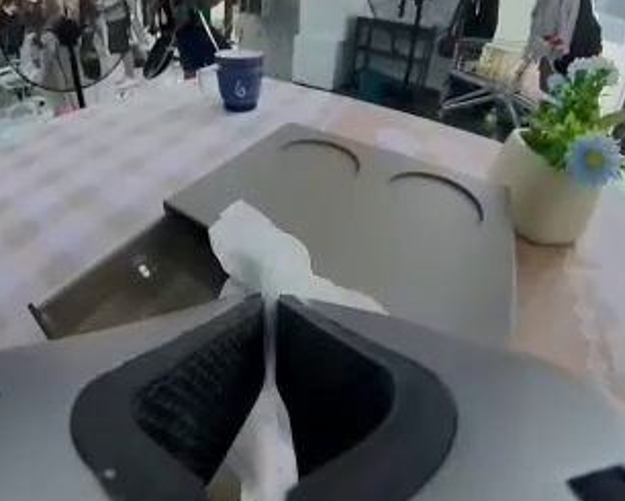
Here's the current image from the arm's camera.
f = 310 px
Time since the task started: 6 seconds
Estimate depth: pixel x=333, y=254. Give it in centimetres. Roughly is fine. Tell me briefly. That's 20 cm.
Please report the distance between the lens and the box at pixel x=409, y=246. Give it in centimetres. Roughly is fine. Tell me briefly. Roughly 21 cm.
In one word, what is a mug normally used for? Drinking
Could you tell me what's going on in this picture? A gripper is holding a white tissue above a checkered table with a grey organizer, a blue mug and a pot of flowers.
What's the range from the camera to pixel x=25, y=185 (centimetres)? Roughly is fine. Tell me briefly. Pixel x=25, y=185 sits about 26 cm away.
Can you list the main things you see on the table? Blue mug, potted flowers, grey organizer, white tissue
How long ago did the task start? The task started 6 seconds ago.
